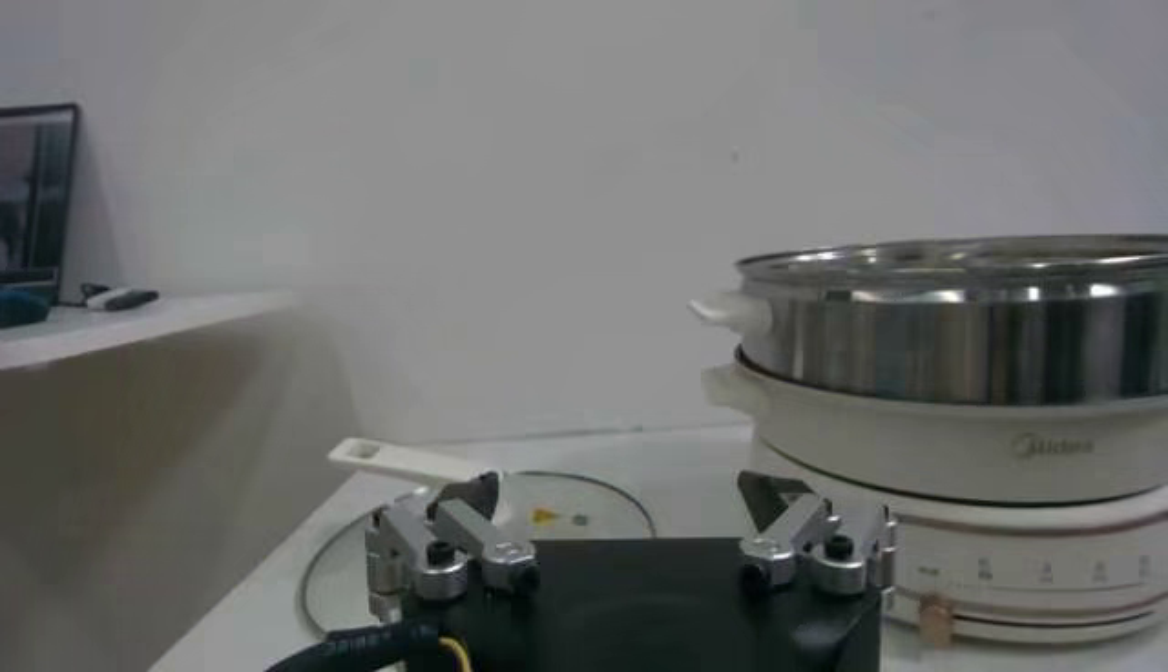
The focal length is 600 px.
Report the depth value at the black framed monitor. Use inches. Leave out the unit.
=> 26.5
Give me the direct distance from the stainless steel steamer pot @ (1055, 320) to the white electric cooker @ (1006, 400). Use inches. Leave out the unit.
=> 1.8
